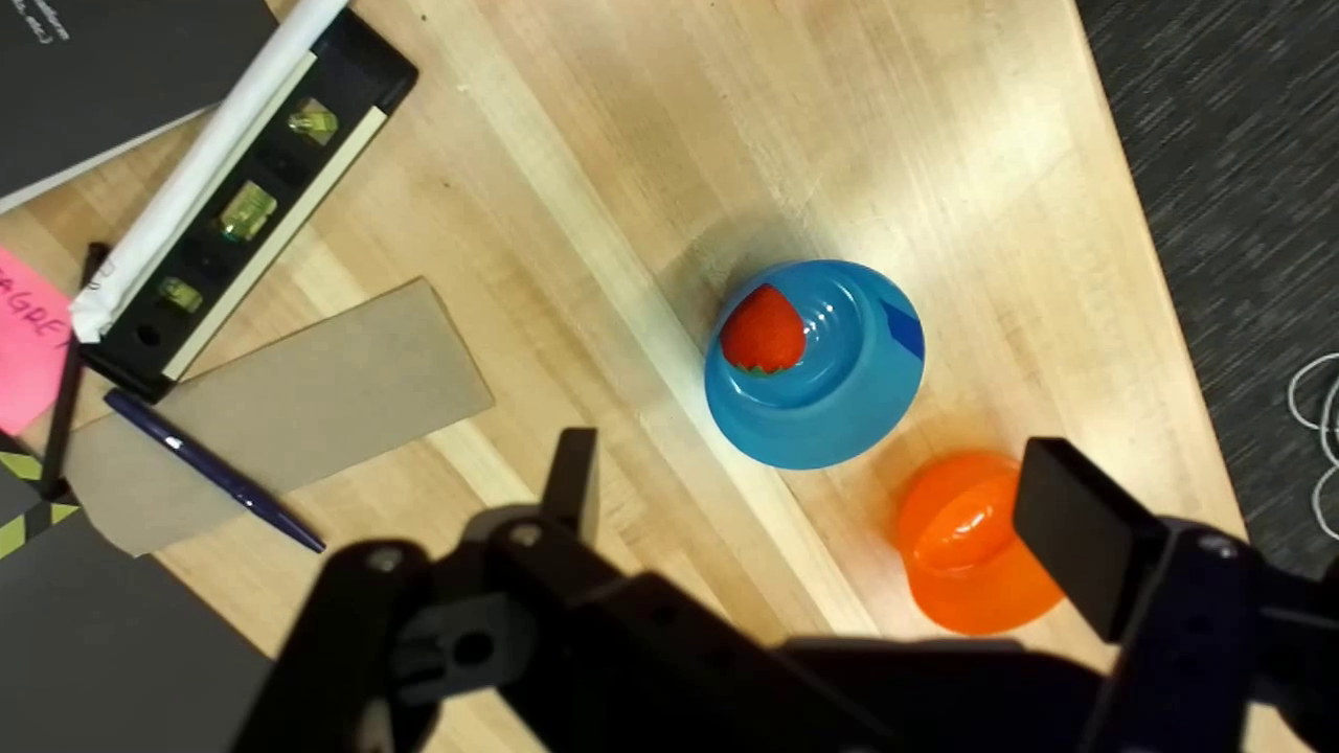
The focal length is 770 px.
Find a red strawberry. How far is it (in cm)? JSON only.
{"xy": [764, 328], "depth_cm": 39.8}
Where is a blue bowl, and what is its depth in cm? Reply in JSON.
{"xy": [838, 424], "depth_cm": 44.9}
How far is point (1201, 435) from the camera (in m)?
0.520
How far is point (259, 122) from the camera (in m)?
0.361
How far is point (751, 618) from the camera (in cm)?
51.9
